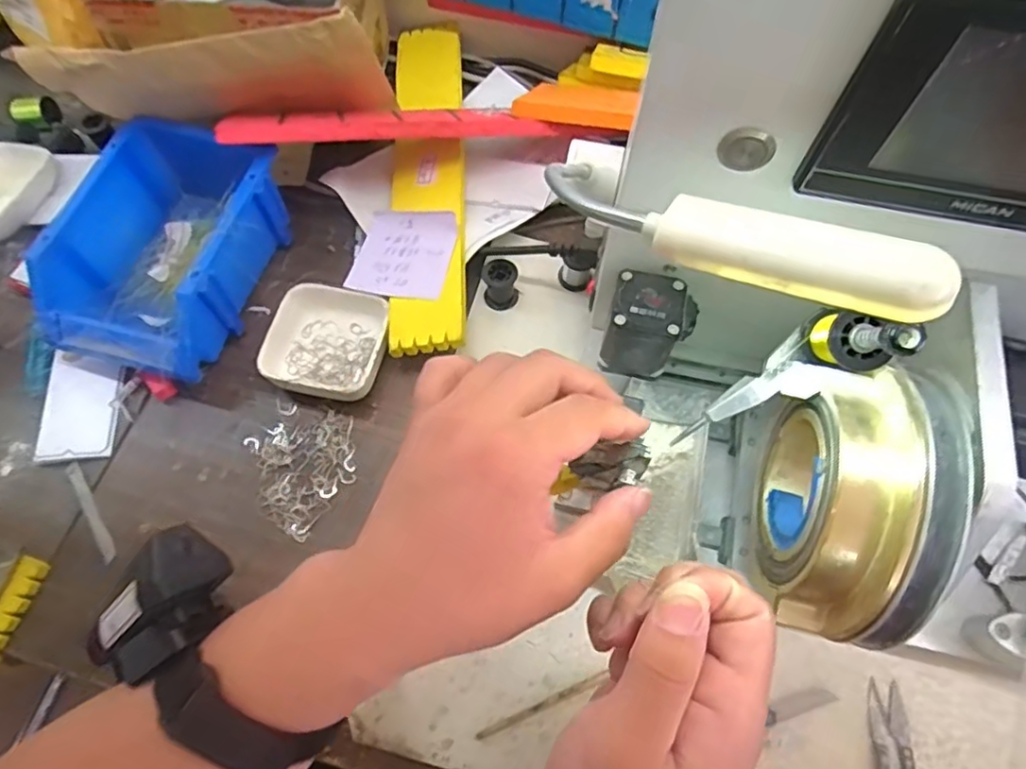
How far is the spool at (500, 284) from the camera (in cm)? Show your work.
Endpoints: (500, 258), (500, 311)
Actual span ≈ 4.1 cm
Span in the image = 311 − 258 = 53 px
Focal length ≈ 620 px
Depth = focal length × actual span ÷ span in the image = 620 × 4.1 ÷ 53 = 48.0 cm
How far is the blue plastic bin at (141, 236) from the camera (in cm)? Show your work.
Endpoints: (40, 232), (253, 288)
Actual span ≈ 16.6 cm
Span in the image = √((253 − 40)² + (288 − 232)²) = 220 px
Depth = focal length × actual span ÷ span in the image = 620 × 16.6 ÷ 220 = 46.8 cm
